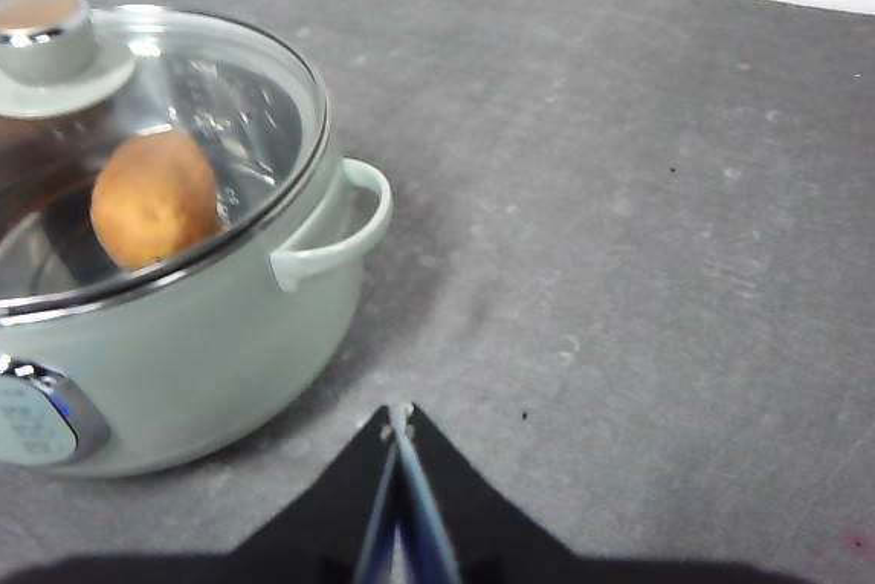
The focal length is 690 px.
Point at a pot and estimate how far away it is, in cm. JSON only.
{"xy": [48, 356], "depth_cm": 27.1}
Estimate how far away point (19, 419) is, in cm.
28.9
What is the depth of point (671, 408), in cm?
36.6
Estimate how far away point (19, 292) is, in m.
0.402
